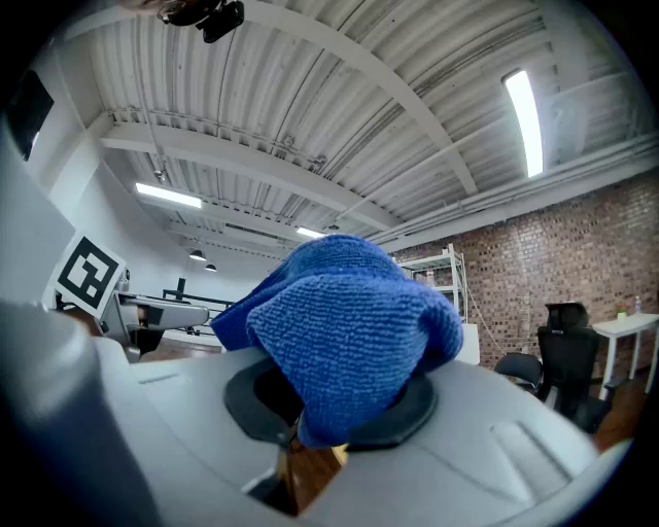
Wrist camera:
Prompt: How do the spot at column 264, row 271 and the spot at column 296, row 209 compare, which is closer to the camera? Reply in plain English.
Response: The nearer one is the spot at column 296, row 209.

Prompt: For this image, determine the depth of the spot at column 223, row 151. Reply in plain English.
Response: 4.4 ft, roughly.

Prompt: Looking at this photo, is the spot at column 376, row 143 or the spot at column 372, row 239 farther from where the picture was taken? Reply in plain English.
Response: The spot at column 372, row 239 lies farther out.

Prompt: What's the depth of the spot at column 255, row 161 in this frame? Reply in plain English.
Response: Approximately 5.1 ft.

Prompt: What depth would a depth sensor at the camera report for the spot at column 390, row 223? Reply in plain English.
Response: Roughly 9.1 ft.

